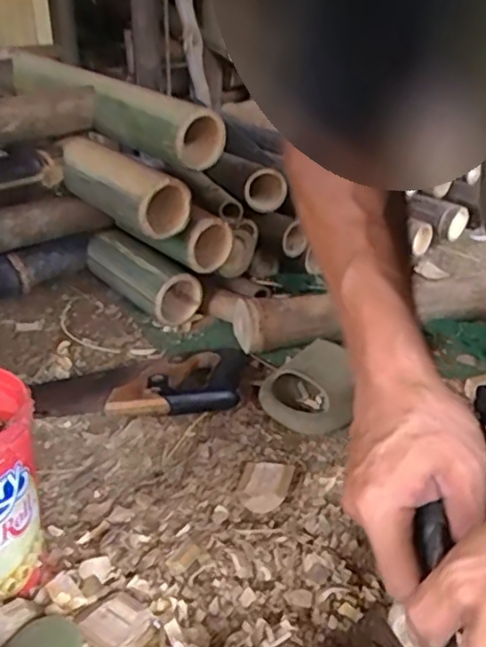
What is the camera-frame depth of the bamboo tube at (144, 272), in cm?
88.9
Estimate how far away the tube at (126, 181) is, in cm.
81.9
